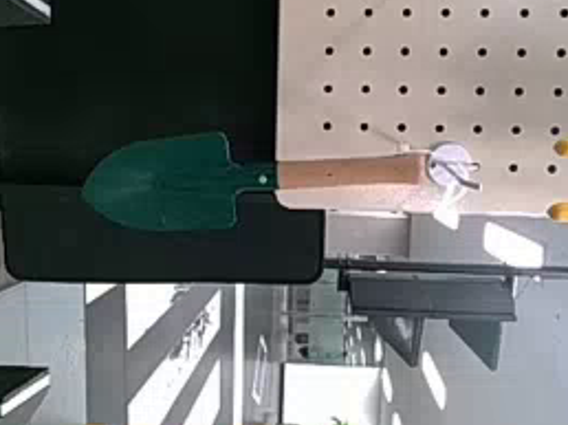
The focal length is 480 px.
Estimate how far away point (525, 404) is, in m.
2.96
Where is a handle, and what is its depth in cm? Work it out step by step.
Position in the image: (397, 168)
Opposite edges: (280, 174), (425, 169)
Span in the image = sqrt((425 - 280)**2 + (174 - 169)**2) = 145 px
Actual span ~ 8.5 cm
Depth = focal length * actual span / span in the image = 480 * 8.5 / 145 = 28.1 cm
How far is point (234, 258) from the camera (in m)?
0.43
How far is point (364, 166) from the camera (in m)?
0.28
